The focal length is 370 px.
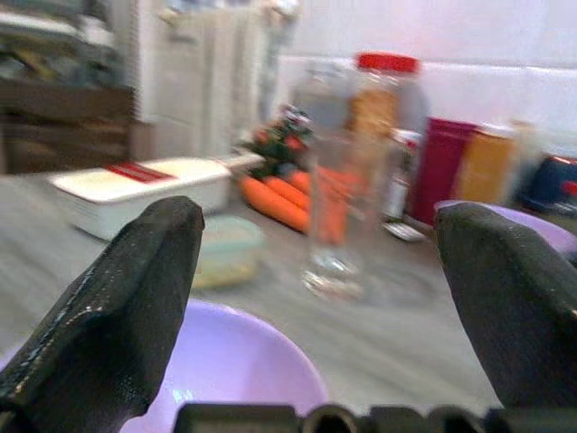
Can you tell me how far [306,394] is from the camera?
161 mm

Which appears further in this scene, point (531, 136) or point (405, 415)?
point (531, 136)

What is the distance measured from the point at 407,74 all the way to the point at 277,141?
0.779ft

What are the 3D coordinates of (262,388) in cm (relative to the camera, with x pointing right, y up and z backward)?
(-1.2, -8.3, -17.8)

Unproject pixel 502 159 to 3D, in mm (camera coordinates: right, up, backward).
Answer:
(277, 74, -472)

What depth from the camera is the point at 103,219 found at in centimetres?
37.3

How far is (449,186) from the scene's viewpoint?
523mm

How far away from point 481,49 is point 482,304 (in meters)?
0.621

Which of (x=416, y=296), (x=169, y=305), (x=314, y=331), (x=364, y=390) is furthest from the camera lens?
(x=416, y=296)

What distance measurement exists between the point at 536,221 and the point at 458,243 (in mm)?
439

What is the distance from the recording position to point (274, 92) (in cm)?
88.7

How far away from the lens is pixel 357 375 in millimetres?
250

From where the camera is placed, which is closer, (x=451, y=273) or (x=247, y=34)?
(x=451, y=273)

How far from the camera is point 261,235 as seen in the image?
1.133ft

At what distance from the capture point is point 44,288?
0.302 metres

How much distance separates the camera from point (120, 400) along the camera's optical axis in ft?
0.208

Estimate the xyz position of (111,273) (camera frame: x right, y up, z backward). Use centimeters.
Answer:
(-3.0, -1.0, -6.3)

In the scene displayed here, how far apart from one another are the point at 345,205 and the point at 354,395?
14.5 centimetres

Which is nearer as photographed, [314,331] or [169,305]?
[169,305]

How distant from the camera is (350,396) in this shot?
0.232m

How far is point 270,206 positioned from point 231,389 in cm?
33.3

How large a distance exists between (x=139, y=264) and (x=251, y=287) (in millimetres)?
282

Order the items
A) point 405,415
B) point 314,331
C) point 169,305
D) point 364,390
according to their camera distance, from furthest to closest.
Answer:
1. point 314,331
2. point 364,390
3. point 169,305
4. point 405,415
